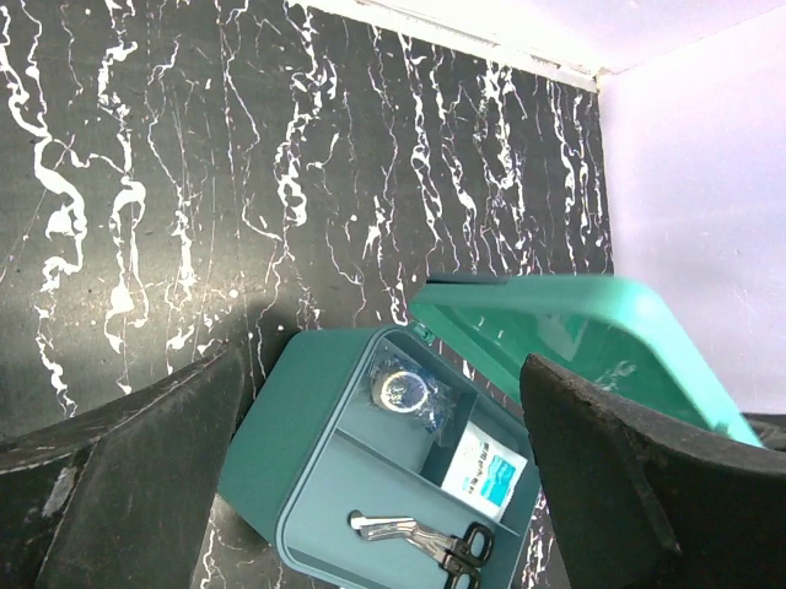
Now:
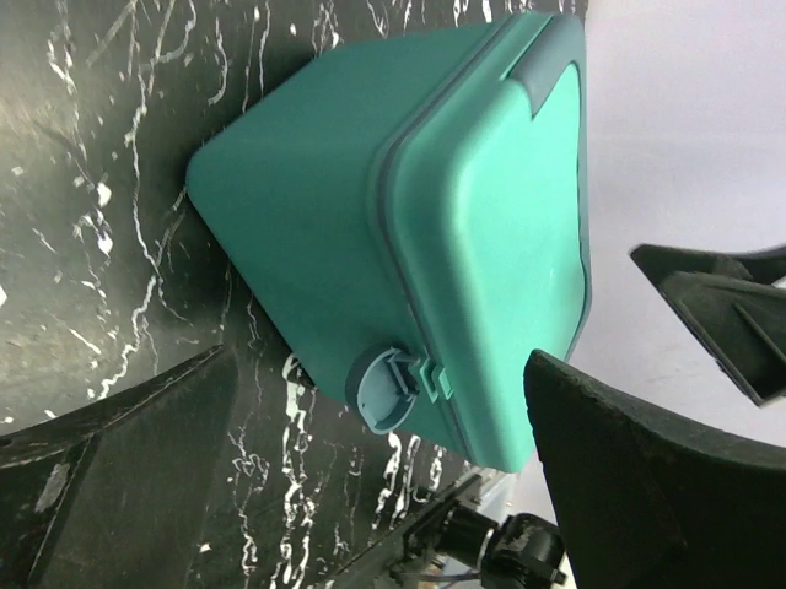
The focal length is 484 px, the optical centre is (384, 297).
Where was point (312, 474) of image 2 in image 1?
out of view
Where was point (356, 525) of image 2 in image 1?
out of view
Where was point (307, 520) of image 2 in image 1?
out of view
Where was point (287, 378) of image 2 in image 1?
hidden
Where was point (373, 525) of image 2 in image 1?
out of view
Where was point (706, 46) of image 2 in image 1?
[732, 117]
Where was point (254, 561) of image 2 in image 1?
out of view
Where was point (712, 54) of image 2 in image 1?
[742, 124]
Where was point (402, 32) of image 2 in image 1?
[376, 274]
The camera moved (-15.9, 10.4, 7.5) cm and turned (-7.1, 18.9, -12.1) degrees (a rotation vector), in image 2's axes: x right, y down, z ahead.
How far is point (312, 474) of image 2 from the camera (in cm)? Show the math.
Same point in image 1: out of view, so can't triangulate
Depth by eye ≈ 36.9 cm
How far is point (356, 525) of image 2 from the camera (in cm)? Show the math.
Same point in image 1: out of view, so can't triangulate
Depth by eye ≈ 43.8 cm
